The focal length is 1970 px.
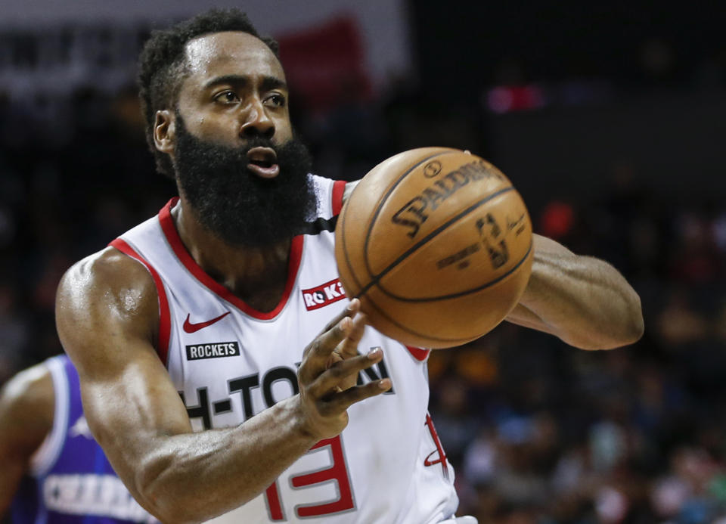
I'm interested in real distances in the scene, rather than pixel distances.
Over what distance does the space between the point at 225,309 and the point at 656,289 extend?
15.4 metres

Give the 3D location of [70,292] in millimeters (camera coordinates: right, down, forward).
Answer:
(-879, 91, 5910)

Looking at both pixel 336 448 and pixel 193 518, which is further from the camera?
pixel 336 448

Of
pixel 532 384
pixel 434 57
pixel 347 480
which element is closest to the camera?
pixel 347 480

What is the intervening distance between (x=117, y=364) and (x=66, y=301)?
54cm

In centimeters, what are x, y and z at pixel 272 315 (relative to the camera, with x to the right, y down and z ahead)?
(-28, 17, 609)

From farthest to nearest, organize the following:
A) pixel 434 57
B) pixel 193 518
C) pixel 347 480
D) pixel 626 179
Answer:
pixel 434 57 → pixel 626 179 → pixel 347 480 → pixel 193 518

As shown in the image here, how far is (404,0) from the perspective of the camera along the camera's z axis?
90.3ft

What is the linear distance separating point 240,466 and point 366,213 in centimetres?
73

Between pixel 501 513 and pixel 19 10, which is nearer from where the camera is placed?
pixel 501 513

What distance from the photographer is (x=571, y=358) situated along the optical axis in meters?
19.9

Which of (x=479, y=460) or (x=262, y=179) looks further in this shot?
(x=479, y=460)

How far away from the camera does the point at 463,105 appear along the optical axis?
25.9 m

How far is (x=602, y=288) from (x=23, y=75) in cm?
1904

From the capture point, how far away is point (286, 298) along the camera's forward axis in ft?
20.3

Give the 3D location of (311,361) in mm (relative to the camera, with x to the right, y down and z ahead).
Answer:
(-116, 222, 4410)

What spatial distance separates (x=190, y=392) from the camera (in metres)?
5.84

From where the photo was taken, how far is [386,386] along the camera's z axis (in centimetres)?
436

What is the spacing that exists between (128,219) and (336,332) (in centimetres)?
1648

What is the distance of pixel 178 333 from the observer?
589cm

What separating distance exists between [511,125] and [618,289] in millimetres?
18174

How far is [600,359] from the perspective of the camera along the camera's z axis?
19437 millimetres

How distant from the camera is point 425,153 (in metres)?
5.18
